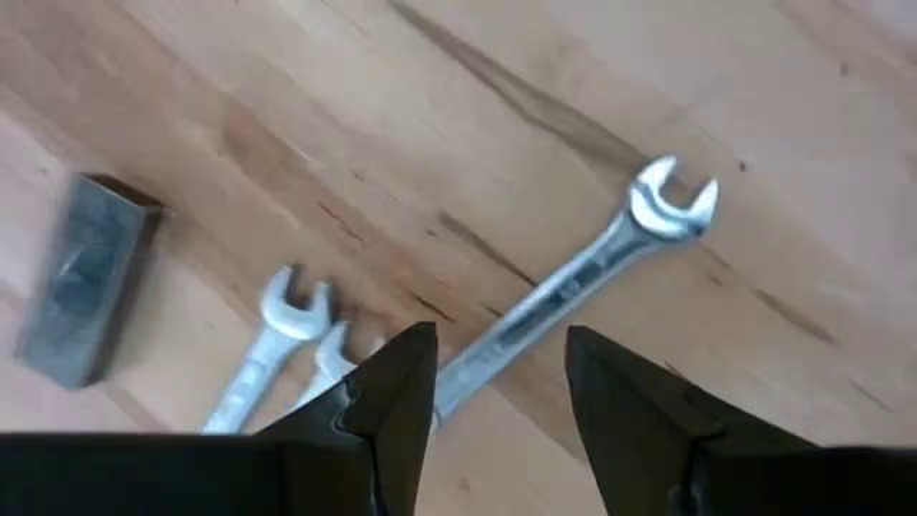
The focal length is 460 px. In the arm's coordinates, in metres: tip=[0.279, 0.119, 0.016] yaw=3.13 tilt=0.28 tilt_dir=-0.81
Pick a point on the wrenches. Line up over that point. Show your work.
Wrenches: at (575, 280)
Going straight down, the gripper lands at: (514, 311)
Offset right in the image ≈ 0.017 m
Offset up in the image ≈ 0.010 m
Image right, in the arm's axes = (cos(yaw), sin(yaw)) = (cos(3.13), sin(3.13)) = (-1.000, 0.012)
Image up, in the arm's axes = (-sin(yaw), cos(yaw)) = (-0.012, -1.000)
Move = offset right * image right + offset up * image up = 0.017 * (-1.000, 0.012) + 0.010 * (-0.012, -1.000) = (-0.017, -0.010) m
Goal = tip + move = (0.279, 0.119) + (-0.017, -0.010) = (0.262, 0.109) m
Distance to move = sqrt((-0.017)^2 + (-0.010)^2) = 0.01972 m
Lined up before the move (within 0.02 m)? 0.01972 < 0.02, so yes
